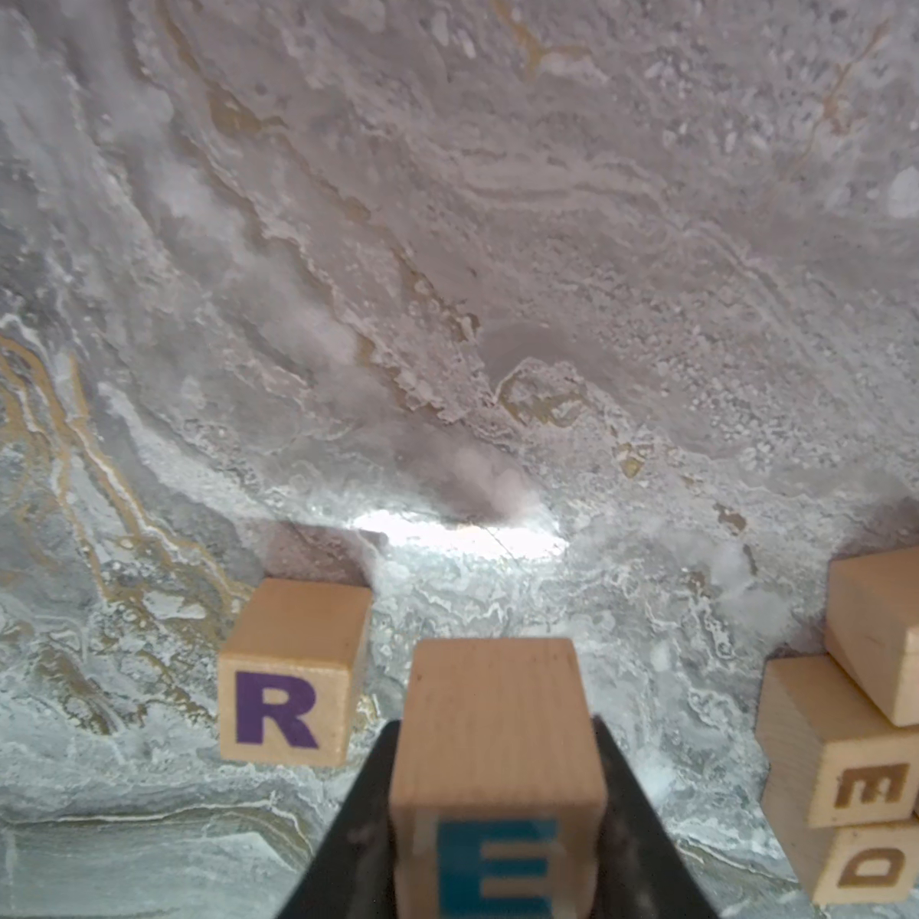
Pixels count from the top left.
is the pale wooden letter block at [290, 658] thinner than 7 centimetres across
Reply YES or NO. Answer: YES
